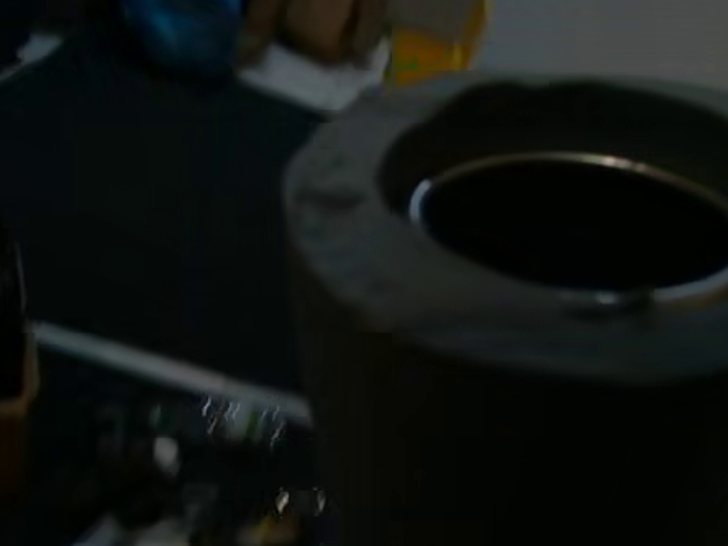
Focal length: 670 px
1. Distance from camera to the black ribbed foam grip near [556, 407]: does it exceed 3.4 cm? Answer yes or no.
yes
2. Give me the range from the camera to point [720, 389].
5.9 cm
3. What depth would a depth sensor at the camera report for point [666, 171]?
8.9 cm
